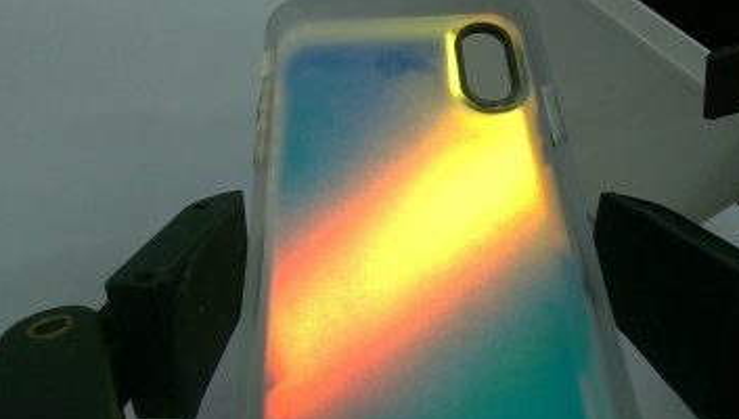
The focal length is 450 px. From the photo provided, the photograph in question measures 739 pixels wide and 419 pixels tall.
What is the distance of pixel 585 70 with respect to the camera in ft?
0.823

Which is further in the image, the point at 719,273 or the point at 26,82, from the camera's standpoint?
the point at 26,82

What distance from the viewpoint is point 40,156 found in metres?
0.157

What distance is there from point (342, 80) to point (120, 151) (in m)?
0.114

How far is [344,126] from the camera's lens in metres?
0.095

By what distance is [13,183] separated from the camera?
147mm

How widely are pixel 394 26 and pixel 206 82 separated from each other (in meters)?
0.139

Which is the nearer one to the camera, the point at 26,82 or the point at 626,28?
the point at 26,82

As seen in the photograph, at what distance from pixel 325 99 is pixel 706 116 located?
0.505ft

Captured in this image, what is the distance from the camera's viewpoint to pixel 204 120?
20.1 cm

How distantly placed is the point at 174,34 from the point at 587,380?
0.796 feet

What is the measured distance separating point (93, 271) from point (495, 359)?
12.4cm

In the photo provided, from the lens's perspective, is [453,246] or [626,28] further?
[626,28]

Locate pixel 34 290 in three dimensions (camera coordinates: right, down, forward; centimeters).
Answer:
(-9.6, 2.3, 12.9)

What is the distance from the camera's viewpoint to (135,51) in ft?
0.700

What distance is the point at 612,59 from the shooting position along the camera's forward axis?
0.239 m

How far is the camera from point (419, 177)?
0.089 meters

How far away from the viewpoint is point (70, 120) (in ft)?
0.566

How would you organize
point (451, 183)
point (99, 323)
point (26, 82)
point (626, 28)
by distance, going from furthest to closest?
point (626, 28) > point (26, 82) > point (451, 183) > point (99, 323)

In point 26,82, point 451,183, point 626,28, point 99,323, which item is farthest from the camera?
point 626,28

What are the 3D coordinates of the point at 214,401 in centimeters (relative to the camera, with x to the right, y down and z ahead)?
(-4.0, 4.9, 11.5)

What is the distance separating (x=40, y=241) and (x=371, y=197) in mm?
114

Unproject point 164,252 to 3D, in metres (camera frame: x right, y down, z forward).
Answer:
(-0.032, 0.007, 0.071)
